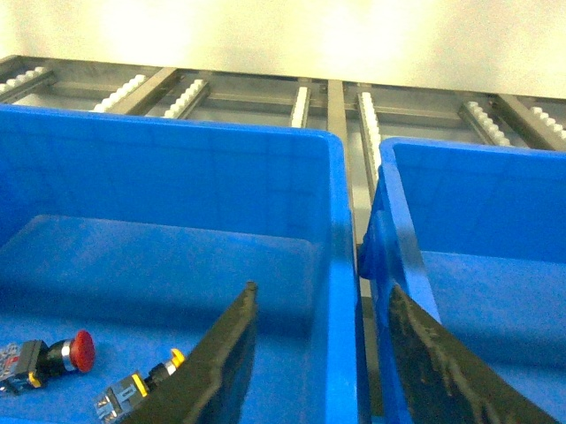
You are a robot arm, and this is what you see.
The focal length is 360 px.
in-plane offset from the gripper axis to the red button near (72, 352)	21 cm to the left and 19 cm down
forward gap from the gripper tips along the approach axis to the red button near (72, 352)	14 cm
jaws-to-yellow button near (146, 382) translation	13 cm to the left, 20 cm down and 12 cm forward
